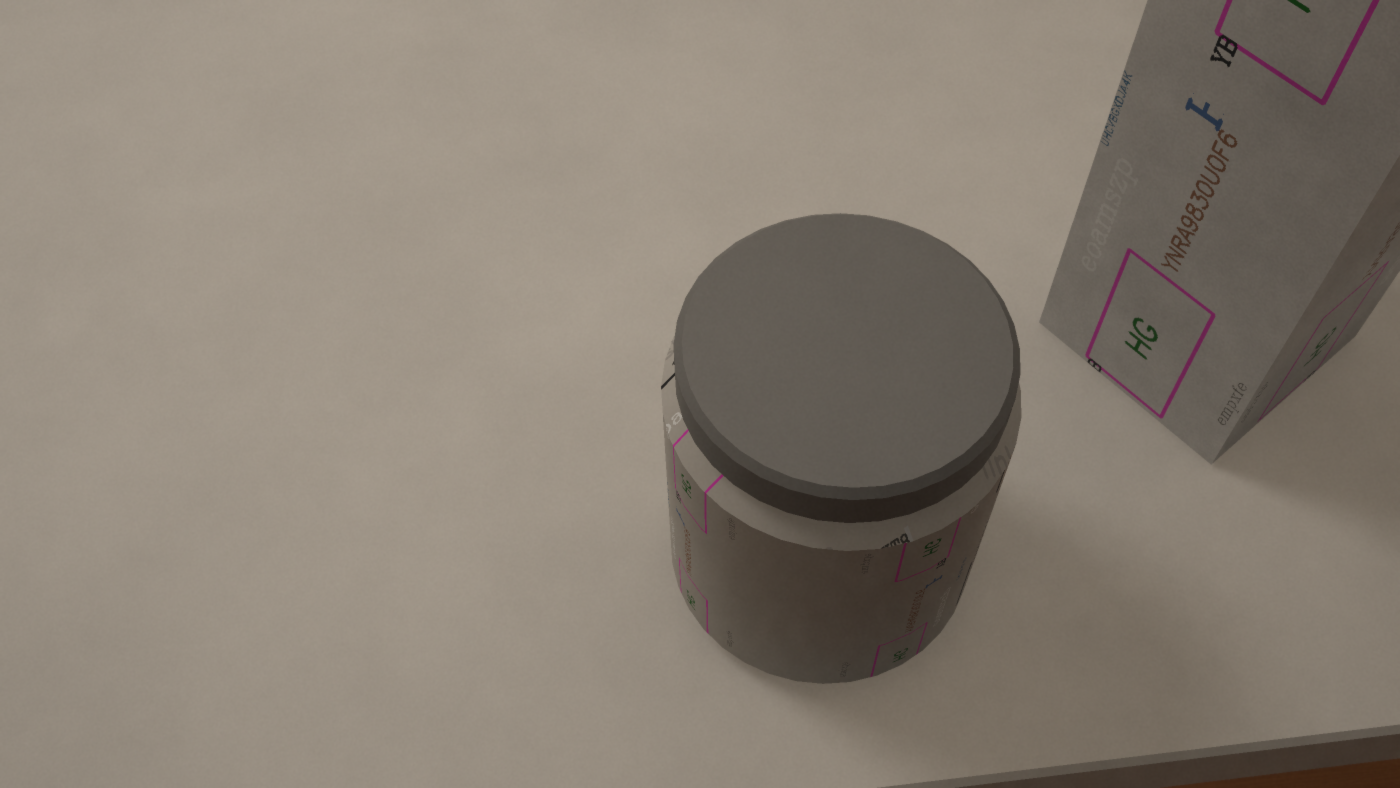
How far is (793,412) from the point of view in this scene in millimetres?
313

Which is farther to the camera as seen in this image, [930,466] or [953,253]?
[953,253]

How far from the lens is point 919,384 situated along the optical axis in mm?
317

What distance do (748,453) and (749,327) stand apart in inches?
1.34

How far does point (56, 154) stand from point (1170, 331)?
391 mm

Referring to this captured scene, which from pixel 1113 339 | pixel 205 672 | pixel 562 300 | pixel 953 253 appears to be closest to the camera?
pixel 953 253

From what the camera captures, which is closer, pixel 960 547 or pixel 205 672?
pixel 960 547

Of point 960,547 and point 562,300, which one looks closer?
point 960,547

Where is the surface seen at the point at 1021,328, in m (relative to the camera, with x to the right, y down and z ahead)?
(0.106, -0.022, 0.459)

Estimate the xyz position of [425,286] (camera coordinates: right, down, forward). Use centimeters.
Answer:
(-9.3, -3.6, 47.1)

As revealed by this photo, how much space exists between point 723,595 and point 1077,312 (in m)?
0.158

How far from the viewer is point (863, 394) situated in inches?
12.42

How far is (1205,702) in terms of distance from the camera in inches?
15.34

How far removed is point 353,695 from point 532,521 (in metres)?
0.072

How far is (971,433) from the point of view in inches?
12.19

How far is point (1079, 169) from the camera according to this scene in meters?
0.496

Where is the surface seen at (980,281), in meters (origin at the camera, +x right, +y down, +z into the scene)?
(0.067, -0.027, 0.332)

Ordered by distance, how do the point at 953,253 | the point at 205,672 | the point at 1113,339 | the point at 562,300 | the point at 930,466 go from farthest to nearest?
the point at 562,300, the point at 1113,339, the point at 205,672, the point at 953,253, the point at 930,466

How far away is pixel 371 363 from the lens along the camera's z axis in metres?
0.454

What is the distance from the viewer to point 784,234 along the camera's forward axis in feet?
1.118

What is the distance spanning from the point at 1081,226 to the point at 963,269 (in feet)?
0.315

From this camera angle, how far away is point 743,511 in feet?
1.051
